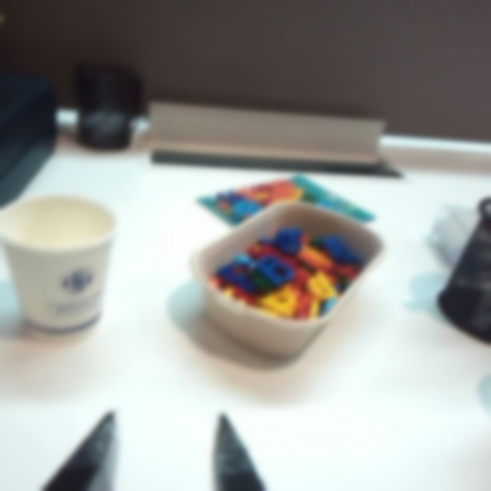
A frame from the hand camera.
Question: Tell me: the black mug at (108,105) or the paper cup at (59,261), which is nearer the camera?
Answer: the paper cup

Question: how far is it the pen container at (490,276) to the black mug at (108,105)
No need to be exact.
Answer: 47 cm

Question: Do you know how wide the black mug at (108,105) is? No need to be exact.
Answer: 9 cm

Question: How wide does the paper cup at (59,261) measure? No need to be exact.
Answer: 6 cm

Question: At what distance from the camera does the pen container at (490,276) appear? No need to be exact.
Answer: 37 cm

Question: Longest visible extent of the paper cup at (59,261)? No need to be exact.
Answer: 9 cm

